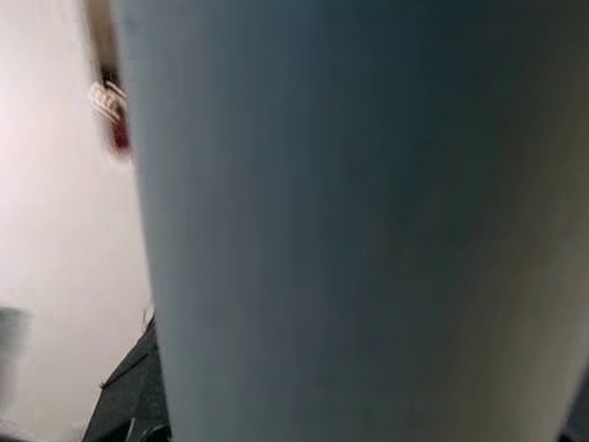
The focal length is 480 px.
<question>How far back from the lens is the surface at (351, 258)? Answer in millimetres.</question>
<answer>44</answer>
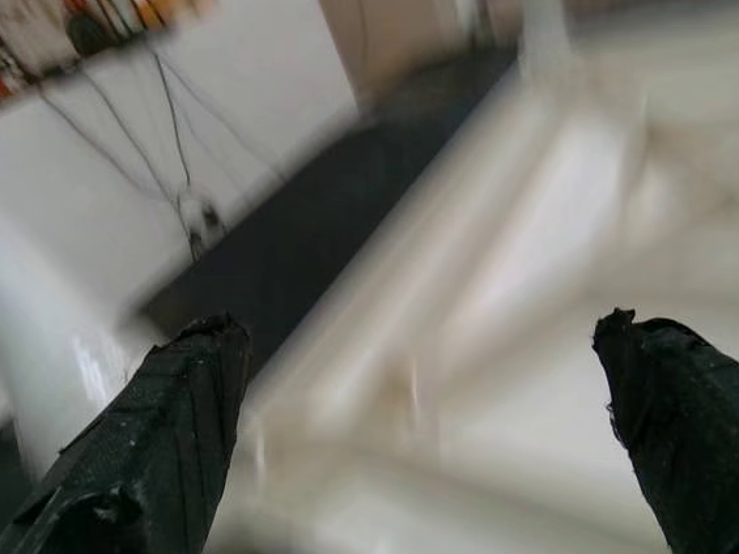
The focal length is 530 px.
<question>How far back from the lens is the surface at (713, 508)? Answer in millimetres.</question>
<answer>69</answer>
